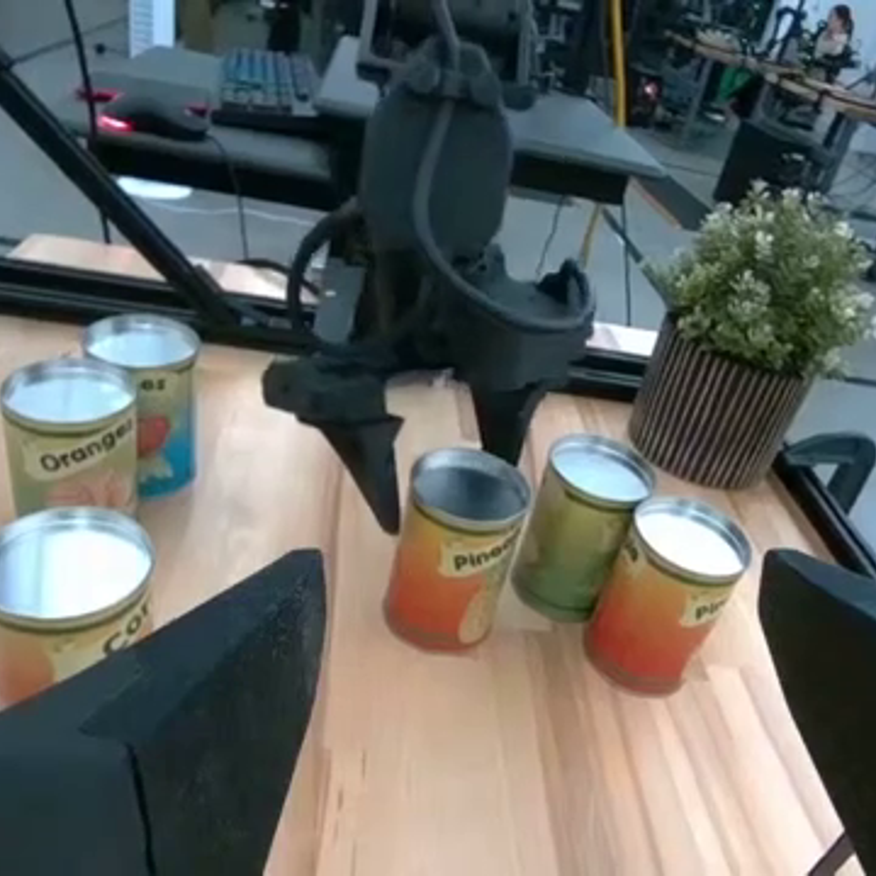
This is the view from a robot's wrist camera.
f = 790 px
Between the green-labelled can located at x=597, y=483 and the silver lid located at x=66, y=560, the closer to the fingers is the silver lid.
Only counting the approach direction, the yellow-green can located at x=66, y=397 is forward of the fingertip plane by 11.8 inches.
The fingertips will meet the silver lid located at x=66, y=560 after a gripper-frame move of 7.2 inches to the left, 4.1 inches down and 7.5 inches forward.
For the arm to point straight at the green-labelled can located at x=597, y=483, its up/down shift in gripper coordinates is 5.1 inches down.
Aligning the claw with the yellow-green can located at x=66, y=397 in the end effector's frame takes 9.1 inches to the left and 2.7 inches down.
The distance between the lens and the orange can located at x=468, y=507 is 16.3 inches.
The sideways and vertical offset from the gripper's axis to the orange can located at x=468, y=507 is 0.7 inches to the left and 4.8 inches down.
